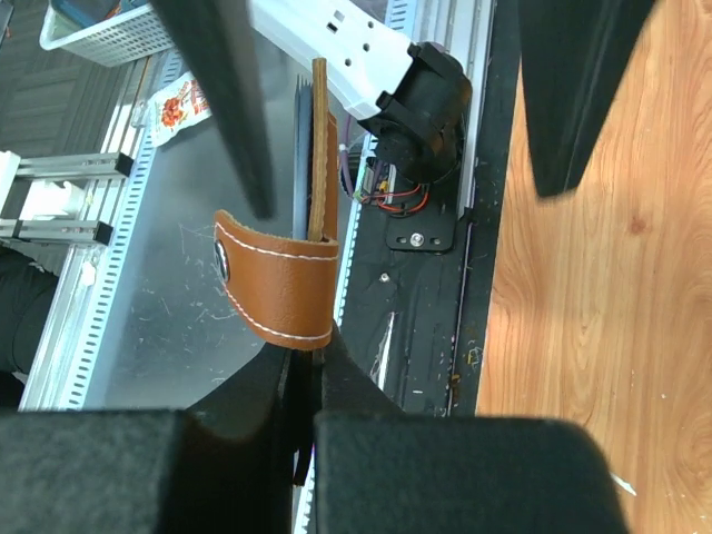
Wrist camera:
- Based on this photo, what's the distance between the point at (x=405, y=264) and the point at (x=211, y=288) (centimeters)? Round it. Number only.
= 24
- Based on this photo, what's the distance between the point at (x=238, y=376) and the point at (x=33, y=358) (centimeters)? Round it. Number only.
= 82
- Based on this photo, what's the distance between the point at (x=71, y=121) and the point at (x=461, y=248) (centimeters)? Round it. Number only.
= 241
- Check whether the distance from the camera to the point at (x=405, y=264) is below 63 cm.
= yes
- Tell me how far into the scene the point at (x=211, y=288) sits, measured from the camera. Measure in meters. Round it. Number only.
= 0.58
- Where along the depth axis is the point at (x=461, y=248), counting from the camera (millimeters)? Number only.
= 481
